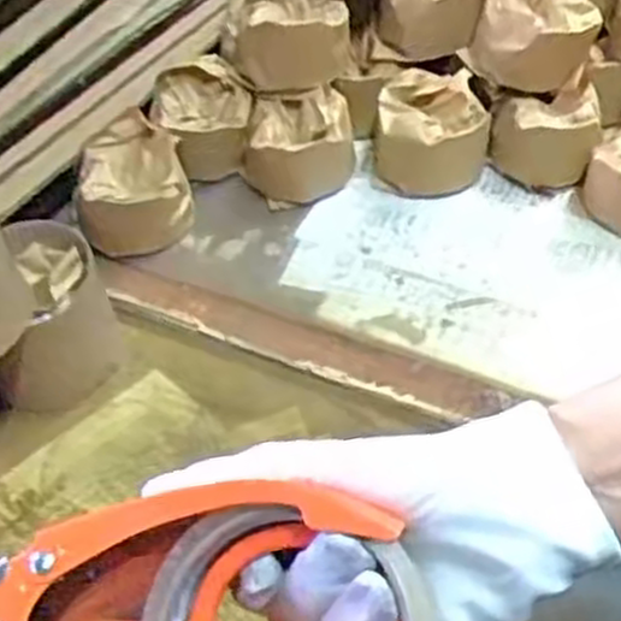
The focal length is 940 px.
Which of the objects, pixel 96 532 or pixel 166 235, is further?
pixel 166 235

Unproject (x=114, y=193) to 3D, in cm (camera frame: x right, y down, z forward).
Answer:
(-12.5, -7.5, 61.5)

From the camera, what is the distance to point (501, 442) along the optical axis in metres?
0.334

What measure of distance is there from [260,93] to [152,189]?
11.4cm

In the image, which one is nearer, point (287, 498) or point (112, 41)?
point (287, 498)

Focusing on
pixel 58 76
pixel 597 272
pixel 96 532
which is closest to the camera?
pixel 96 532

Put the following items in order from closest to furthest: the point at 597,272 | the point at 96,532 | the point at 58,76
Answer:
1. the point at 96,532
2. the point at 597,272
3. the point at 58,76

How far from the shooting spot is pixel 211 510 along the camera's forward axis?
31.0cm

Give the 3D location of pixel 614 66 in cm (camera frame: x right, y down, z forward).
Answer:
(21.3, -17.1, 66.1)

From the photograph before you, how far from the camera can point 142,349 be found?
0.588 metres

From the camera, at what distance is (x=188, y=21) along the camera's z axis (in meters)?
0.742

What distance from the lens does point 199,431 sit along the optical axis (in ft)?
1.759

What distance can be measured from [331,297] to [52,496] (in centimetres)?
20.5

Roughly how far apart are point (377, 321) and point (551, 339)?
10.7 cm

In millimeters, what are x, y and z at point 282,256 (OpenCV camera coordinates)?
(-19, -35, 630)

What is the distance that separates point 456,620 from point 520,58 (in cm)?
41.9

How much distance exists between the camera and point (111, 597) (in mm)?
355

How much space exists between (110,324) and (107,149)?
117mm

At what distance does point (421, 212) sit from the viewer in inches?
25.54

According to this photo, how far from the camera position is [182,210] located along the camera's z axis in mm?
635

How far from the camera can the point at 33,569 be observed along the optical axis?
0.306 meters

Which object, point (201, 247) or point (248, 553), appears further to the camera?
point (201, 247)

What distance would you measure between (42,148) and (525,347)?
0.347m
